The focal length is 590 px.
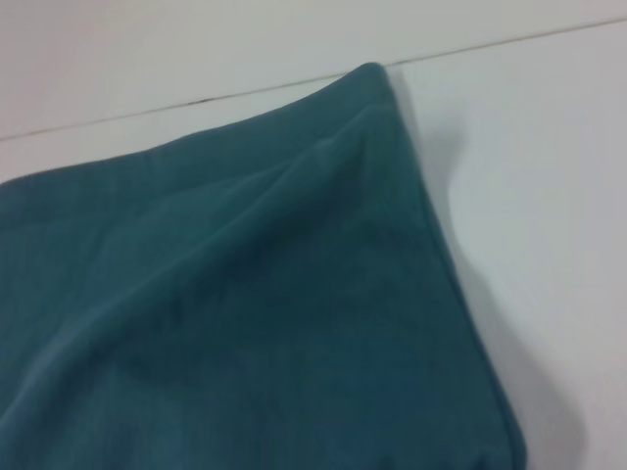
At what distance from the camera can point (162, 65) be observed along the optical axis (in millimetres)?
360

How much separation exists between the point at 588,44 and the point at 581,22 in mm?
16

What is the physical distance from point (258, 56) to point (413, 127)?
112 millimetres

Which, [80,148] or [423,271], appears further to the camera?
[80,148]

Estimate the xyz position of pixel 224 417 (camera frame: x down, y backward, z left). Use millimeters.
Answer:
(70, -229, 36)

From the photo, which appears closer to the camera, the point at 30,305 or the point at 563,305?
the point at 563,305

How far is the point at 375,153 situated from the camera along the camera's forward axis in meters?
0.27

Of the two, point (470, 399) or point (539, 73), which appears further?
point (539, 73)

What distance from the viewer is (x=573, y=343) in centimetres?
20.6

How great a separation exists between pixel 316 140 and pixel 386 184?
4.7cm

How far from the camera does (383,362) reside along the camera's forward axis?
22.1 cm

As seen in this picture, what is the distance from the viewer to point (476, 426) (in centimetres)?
20.0

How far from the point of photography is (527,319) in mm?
214

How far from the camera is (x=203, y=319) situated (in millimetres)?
254

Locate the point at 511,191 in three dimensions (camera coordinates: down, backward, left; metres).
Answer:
(-0.018, -0.243, -0.079)

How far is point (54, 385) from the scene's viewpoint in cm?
25.4

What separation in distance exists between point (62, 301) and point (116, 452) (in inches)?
3.33

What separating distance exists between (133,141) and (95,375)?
0.447 ft

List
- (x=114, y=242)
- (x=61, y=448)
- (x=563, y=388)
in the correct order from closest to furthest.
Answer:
(x=563, y=388), (x=61, y=448), (x=114, y=242)

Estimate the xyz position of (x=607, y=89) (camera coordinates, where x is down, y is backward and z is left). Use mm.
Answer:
(-63, -256, -123)

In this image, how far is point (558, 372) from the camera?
202mm

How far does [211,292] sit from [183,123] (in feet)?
0.37

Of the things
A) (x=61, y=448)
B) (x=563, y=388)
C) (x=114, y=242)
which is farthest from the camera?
(x=114, y=242)
